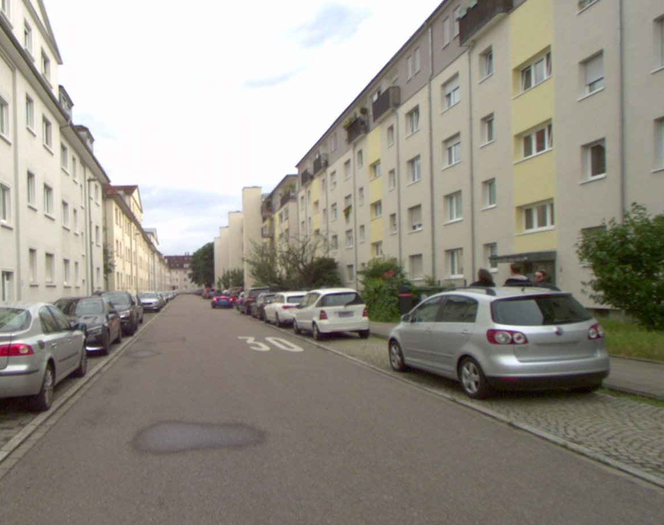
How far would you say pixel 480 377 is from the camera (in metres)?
7.92

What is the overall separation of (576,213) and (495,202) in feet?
17.9

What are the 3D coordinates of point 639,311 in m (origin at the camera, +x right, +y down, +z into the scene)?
(6.23, 1.13, 13.42)

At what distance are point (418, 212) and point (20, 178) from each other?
21.8 m

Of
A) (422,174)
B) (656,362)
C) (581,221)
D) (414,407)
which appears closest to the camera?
(414,407)

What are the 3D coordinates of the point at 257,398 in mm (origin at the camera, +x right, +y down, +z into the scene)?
(-1200, 2096, 7935)

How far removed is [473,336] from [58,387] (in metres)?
6.01

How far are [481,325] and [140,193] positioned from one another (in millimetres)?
67446

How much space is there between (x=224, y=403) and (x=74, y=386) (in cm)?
304

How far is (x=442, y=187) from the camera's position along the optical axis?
2898 centimetres

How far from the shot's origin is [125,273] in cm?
5189

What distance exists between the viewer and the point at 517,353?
25.0 ft

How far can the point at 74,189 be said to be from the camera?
27.3 meters

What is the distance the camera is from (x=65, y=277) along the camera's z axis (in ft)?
80.1

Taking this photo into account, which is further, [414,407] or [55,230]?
[55,230]

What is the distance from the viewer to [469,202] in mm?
26636

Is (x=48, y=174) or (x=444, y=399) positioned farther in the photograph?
(x=48, y=174)

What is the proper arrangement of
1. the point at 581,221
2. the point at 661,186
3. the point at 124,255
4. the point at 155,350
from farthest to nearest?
1. the point at 124,255
2. the point at 581,221
3. the point at 661,186
4. the point at 155,350

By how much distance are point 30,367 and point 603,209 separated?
18179 mm

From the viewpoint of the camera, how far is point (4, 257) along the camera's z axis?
15.6 meters

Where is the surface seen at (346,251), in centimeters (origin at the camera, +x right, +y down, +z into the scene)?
(58, -87, 4413)

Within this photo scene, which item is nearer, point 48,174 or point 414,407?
point 414,407

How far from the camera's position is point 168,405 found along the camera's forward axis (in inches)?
282
